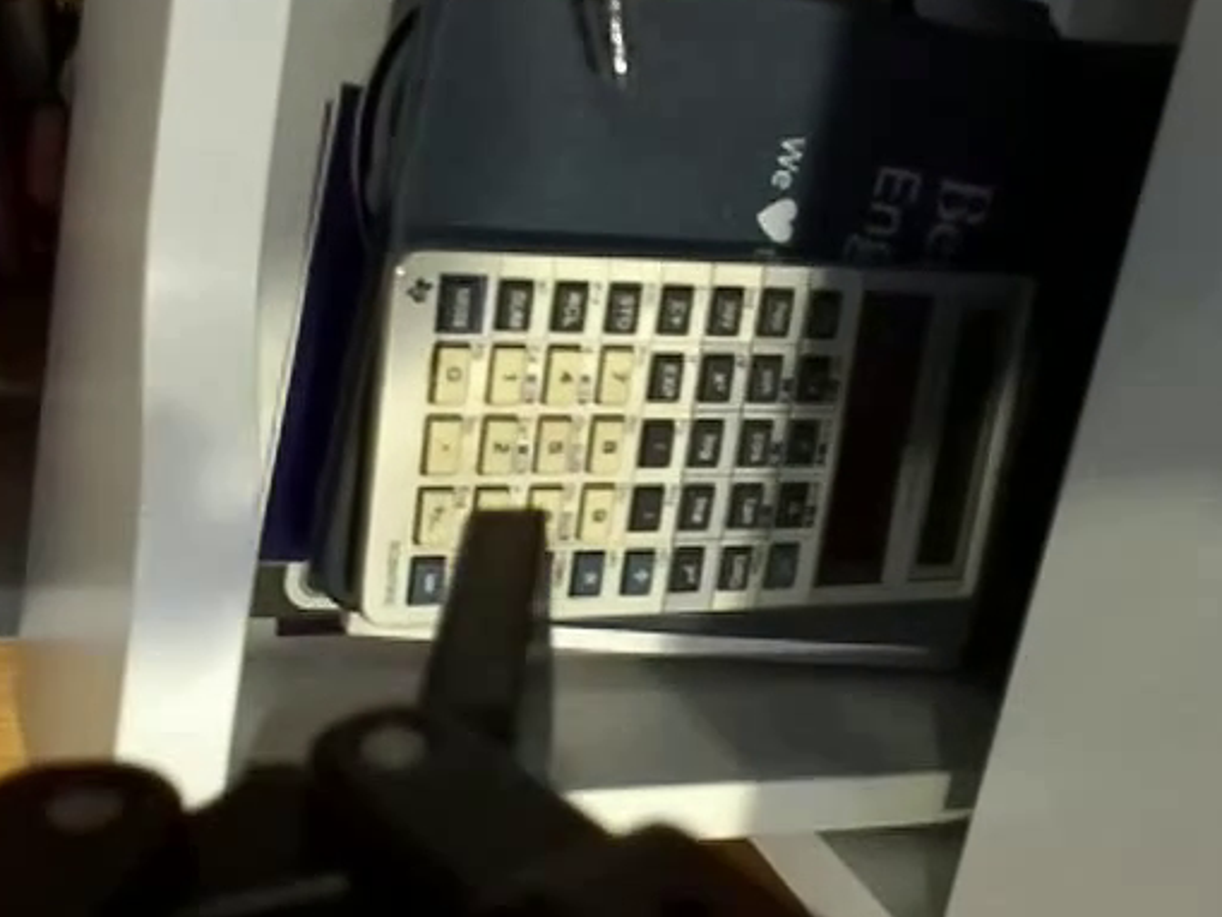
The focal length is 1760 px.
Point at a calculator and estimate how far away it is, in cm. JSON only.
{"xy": [740, 418], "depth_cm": 33.6}
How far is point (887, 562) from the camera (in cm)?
36.2
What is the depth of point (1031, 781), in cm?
30.6
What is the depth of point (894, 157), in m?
0.344
